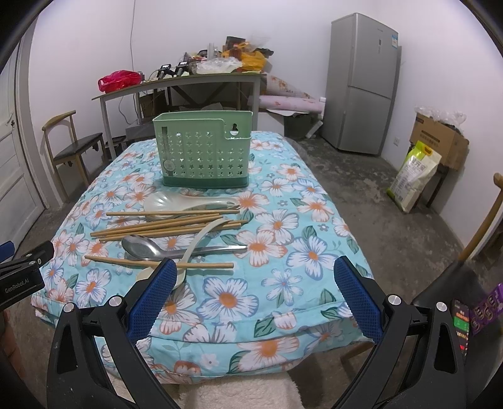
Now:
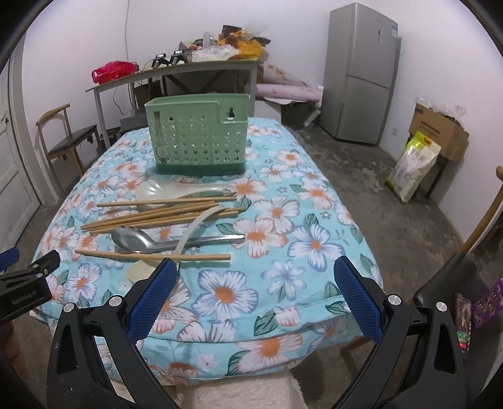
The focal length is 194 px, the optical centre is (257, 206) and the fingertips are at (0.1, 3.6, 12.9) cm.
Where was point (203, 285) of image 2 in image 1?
[208, 291]
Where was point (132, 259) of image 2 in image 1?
[141, 266]
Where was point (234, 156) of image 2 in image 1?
[238, 171]
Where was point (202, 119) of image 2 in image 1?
[207, 135]
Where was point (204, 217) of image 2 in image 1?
[209, 229]
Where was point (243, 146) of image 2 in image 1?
[246, 161]
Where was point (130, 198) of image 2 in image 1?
[139, 209]
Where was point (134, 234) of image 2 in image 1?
[143, 243]
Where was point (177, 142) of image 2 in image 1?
[183, 156]
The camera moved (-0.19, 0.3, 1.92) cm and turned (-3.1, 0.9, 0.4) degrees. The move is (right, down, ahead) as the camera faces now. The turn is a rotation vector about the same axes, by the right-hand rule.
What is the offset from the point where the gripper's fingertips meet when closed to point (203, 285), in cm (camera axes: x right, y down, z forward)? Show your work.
In image 1: (208, 291)
Lens distortion: small
Corrected for the turn = (208, 291) rotated by (3.1, -0.9, -0.4) degrees = (206, 279)
Parallax in y = 279 - 285 = -6 px, too small to triangulate
Depth by eye ≈ 18.8 cm
Right of the camera ≈ -5.7 cm
Down from the camera ≈ 8.3 cm
From the fingertips = (right, down, depth) - fingertips = (-5.7, 8.3, 18.8) - (0.1, 3.6, 12.9) = (-5.8, 4.7, 5.9) cm
Between the fingers? no
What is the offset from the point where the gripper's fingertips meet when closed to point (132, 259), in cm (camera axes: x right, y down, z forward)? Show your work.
In image 1: (141, 266)
Lens distortion: too large to triangulate
Depth by eye ≈ 19.6 cm
Right of the camera ≈ -15.3 cm
Down from the camera ≈ 6.4 cm
From the fingertips = (right, down, depth) - fingertips = (-15.3, 6.4, 19.6) - (0.1, 3.6, 12.9) = (-15.4, 2.8, 6.7) cm
Between the fingers? no
